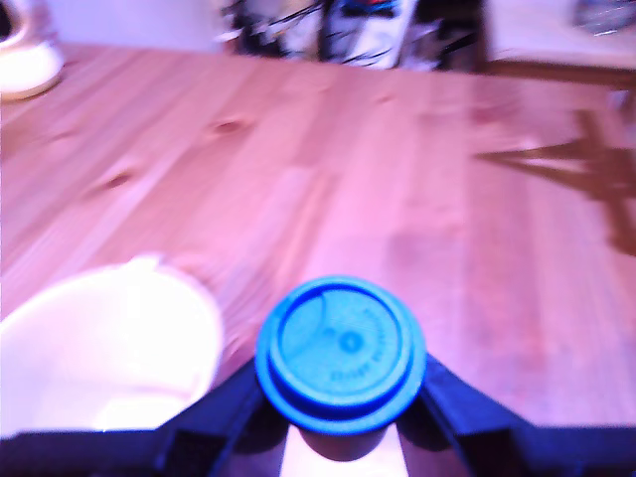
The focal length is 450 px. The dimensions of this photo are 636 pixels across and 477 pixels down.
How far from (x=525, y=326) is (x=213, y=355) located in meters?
0.181

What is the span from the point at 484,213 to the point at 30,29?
499mm

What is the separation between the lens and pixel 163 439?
0.181ft

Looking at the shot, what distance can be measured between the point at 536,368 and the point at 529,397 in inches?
0.72

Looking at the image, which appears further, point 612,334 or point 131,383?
point 612,334

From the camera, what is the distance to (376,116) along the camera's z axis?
1.380ft

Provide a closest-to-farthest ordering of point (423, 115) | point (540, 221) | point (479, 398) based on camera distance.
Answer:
point (479, 398), point (540, 221), point (423, 115)

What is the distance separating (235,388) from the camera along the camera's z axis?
0.092m

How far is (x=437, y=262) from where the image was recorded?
0.936ft

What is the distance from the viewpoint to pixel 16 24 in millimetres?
467

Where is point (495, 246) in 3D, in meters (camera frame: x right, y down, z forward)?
(0.114, 0.003, 0.295)

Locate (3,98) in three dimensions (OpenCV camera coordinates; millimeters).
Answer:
(-323, -146, 457)

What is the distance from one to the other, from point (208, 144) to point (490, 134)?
0.246 m

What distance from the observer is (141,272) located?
175mm

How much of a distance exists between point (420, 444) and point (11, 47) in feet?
1.822

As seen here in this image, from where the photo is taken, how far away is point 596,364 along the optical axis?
0.233 metres

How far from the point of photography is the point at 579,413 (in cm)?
21.4

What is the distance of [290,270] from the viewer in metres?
0.283

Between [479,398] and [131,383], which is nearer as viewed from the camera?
[479,398]

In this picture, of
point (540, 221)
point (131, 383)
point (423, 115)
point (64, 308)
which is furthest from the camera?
point (423, 115)

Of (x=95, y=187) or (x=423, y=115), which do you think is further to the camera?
(x=423, y=115)

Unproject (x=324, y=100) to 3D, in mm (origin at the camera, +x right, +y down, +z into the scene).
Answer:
(3, -141, 445)
